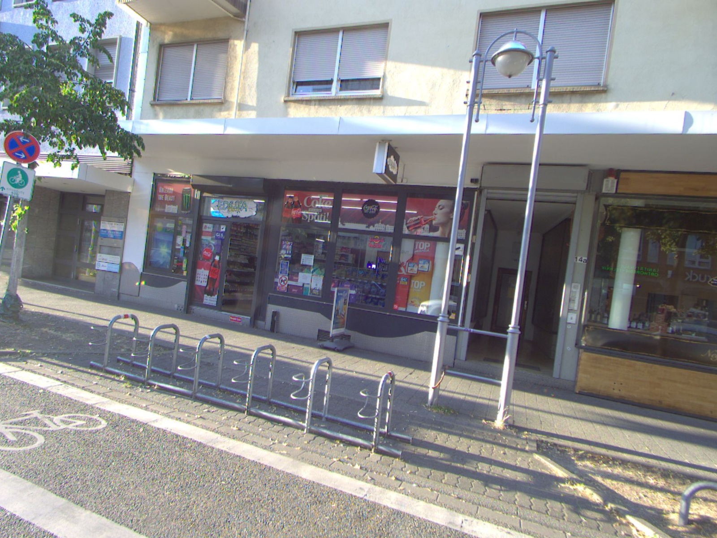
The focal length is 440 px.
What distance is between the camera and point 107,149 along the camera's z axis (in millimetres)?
6372

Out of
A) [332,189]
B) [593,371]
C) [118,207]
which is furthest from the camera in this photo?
[118,207]

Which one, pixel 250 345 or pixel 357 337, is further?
pixel 357 337

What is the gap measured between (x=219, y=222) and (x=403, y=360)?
17.5ft

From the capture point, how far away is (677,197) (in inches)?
290

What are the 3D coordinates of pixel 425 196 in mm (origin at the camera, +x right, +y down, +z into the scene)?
(1269, -1352, 8685)

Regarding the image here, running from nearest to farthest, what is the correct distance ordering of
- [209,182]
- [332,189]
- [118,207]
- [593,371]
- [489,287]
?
[593,371], [332,189], [209,182], [118,207], [489,287]

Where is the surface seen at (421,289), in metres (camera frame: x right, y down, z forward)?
(1.22, 0.39, 8.69)

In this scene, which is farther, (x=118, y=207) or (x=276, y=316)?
(x=118, y=207)

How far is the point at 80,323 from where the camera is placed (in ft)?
25.5

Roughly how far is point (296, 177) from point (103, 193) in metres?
6.32

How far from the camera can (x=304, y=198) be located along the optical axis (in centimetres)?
959

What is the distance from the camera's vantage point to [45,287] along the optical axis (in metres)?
12.0

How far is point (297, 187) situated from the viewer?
961 cm

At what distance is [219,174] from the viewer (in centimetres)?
1039

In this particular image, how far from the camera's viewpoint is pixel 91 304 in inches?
395

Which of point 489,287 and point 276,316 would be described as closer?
point 276,316

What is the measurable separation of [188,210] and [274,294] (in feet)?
10.4

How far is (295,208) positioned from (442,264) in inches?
133

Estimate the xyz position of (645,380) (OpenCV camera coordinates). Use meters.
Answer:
(4.55, 1.71, 7.30)

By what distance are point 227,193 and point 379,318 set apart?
449cm

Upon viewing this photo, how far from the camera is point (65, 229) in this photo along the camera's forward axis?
1369 cm

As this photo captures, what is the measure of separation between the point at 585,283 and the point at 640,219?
125cm
